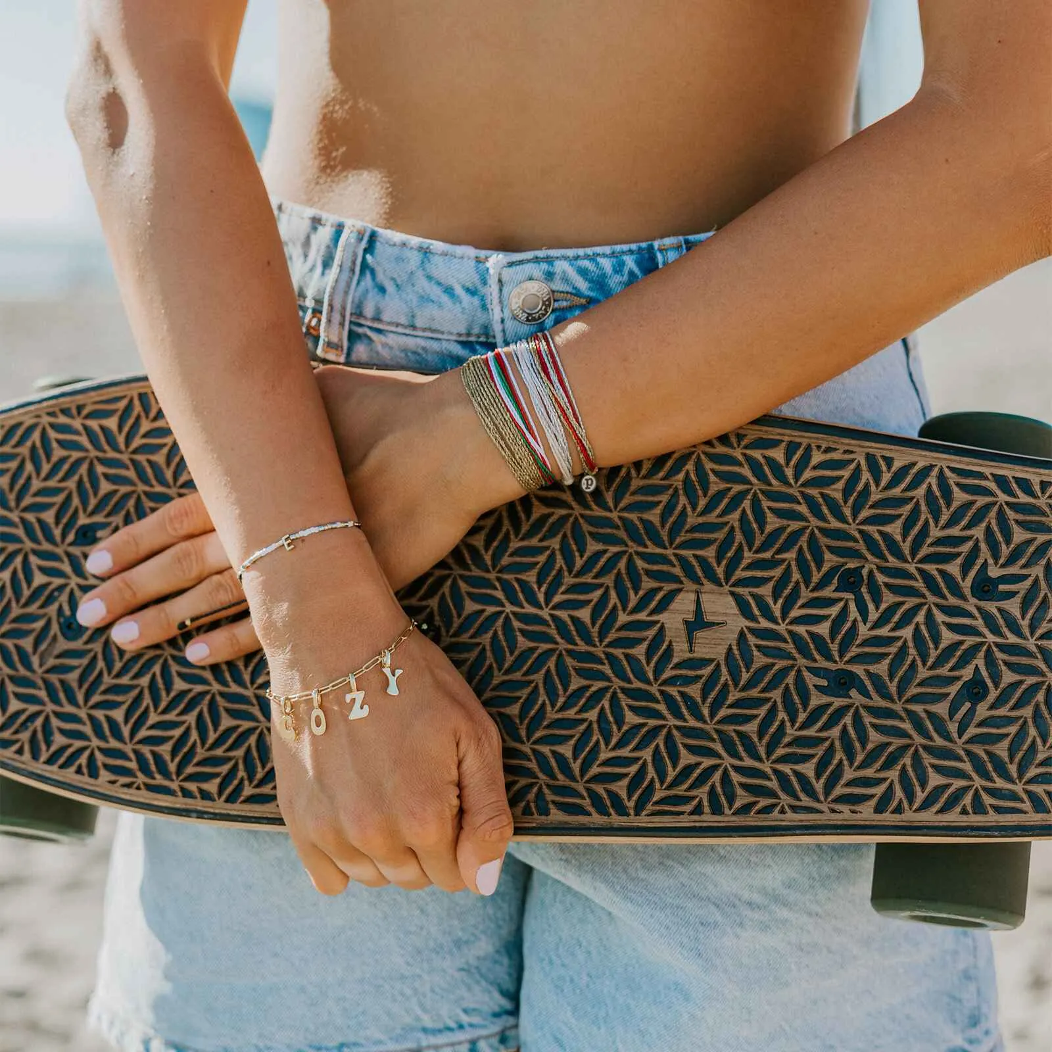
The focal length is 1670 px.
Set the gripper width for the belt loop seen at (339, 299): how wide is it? 0.4 inches
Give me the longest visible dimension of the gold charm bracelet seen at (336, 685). 2.4 inches
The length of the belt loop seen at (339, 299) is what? 2.2 inches
